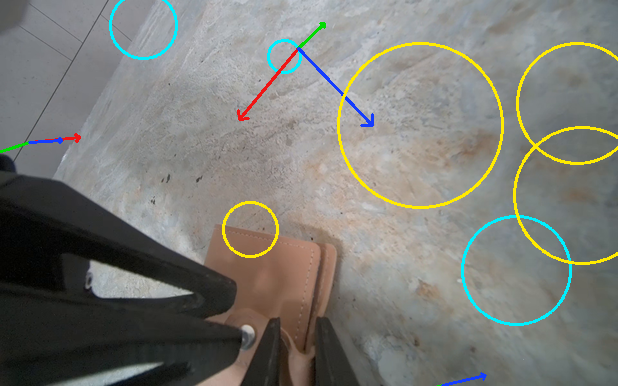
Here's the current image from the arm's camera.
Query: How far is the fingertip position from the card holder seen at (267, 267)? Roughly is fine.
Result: Around 0.03 m.
